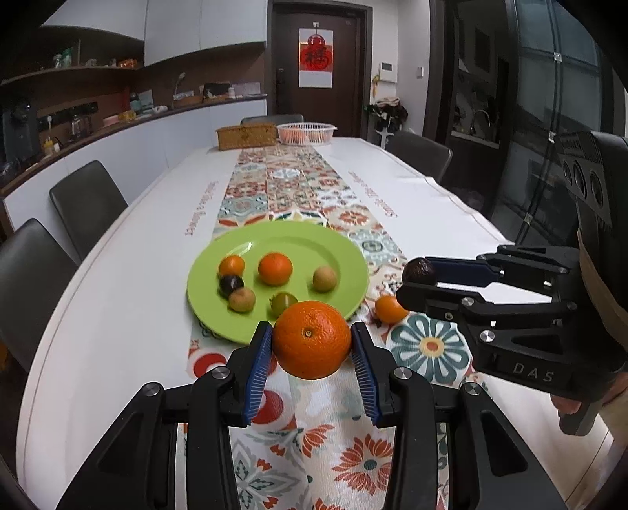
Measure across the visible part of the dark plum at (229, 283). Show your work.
Real span: about 2.8 cm
Endpoints: (219, 290), (240, 276)
Span in the image = sqrt((240 - 219)^2 + (290 - 276)^2) = 25 px
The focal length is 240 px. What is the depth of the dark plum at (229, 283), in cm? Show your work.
Distance from the camera = focal length * real span / span in the image = 240 * 2.8 / 25 = 26.9 cm
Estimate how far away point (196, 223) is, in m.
0.41
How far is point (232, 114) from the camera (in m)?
1.55
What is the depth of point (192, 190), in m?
0.55
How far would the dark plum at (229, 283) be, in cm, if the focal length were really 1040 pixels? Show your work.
Distance from the camera = focal length * real span / span in the image = 1040 * 2.8 / 25 = 116.5 cm
